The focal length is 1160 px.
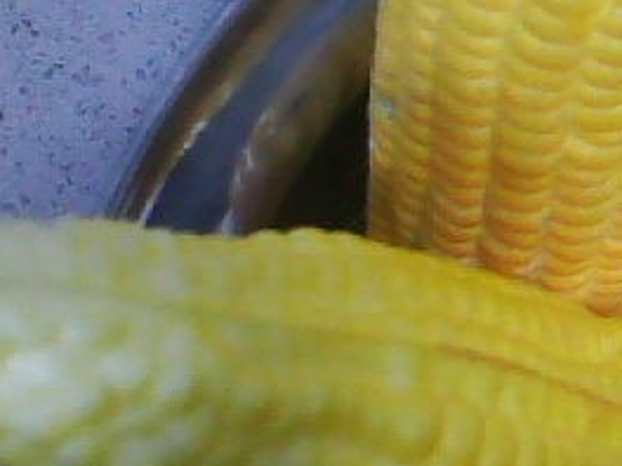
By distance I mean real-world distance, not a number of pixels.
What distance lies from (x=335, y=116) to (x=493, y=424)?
65 millimetres

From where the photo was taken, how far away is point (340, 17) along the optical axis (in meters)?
0.162

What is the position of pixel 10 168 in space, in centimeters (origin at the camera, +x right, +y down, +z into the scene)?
(-7.3, -1.7, 29.8)

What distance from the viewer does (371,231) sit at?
0.169 meters

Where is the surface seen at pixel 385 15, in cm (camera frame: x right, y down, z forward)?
(0.9, -2.7, 14.3)

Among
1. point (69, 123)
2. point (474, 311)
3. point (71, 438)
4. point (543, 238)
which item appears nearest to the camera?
point (71, 438)

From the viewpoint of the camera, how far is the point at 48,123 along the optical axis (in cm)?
30.2

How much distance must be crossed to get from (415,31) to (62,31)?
19.1cm

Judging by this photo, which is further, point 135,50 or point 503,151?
point 135,50

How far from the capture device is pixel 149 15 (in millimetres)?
313

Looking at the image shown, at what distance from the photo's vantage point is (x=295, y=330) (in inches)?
4.07

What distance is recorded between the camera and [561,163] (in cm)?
14.0

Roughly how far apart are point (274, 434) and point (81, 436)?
0.051 feet

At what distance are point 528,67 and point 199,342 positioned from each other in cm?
5.5

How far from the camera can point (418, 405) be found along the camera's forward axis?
0.109m

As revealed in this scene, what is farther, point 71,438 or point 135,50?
point 135,50

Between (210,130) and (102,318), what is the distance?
70 millimetres

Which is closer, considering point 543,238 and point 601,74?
point 601,74

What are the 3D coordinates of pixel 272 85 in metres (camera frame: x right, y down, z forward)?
(-0.005, -0.020, 0.162)

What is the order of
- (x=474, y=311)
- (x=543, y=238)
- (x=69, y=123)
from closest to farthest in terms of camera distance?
1. (x=474, y=311)
2. (x=543, y=238)
3. (x=69, y=123)

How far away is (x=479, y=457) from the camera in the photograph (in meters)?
0.111

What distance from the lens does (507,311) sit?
0.408 feet

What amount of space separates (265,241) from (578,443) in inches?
1.50
